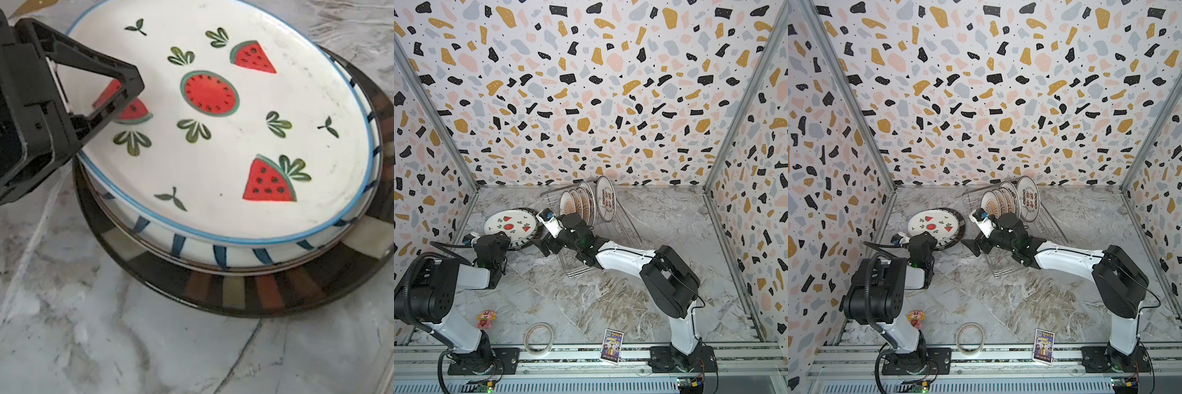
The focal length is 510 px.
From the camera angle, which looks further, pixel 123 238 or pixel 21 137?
pixel 123 238

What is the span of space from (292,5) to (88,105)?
25.8 centimetres

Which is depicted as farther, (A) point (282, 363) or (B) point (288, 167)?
(B) point (288, 167)

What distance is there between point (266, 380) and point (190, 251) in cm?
7.2

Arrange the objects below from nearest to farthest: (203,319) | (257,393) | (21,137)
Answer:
(21,137) < (257,393) < (203,319)

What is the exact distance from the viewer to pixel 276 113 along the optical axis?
0.34 metres

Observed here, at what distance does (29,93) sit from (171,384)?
15.7cm

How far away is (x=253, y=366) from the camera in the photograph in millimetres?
288

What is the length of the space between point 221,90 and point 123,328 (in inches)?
5.97

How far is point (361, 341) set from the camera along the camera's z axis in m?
0.30

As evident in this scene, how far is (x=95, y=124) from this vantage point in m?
0.26

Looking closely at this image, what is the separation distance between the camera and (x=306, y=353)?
0.957 ft

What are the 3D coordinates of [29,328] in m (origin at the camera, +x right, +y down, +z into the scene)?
(-0.091, 0.064, 0.297)

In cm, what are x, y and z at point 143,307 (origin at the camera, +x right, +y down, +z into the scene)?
(-3.0, 5.5, 30.4)

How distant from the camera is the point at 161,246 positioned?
0.938ft

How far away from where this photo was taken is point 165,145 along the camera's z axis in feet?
1.00

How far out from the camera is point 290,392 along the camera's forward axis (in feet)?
0.92

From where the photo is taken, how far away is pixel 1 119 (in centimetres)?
21.1

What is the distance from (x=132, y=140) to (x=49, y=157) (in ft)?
0.27

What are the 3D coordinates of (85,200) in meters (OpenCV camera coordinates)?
(-0.065, 0.000, 0.307)

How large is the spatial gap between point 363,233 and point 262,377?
0.09m

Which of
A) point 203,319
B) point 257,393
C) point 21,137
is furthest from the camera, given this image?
point 203,319
